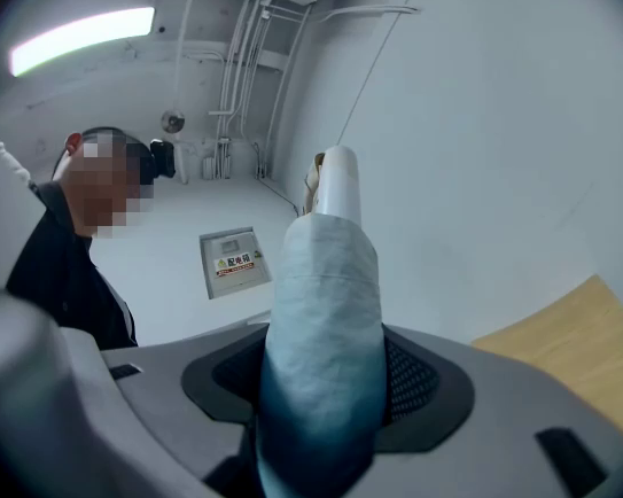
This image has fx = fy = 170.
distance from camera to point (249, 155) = 71.8 inches.
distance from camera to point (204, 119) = 52.7 inches.
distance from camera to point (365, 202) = 40.4 inches.
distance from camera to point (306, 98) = 49.4 inches.
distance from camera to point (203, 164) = 64.6 inches.
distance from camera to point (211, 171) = 68.7 inches.
